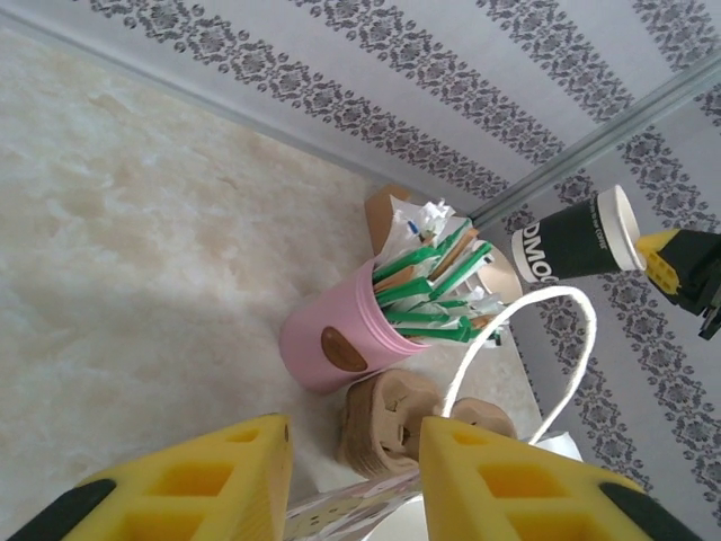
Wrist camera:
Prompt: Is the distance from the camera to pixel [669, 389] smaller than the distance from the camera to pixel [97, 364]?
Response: no

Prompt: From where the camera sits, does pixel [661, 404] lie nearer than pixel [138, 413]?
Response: no

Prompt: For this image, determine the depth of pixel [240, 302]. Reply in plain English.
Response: 492 mm, roughly.

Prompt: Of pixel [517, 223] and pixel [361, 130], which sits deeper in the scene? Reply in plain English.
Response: It would be pixel [517, 223].

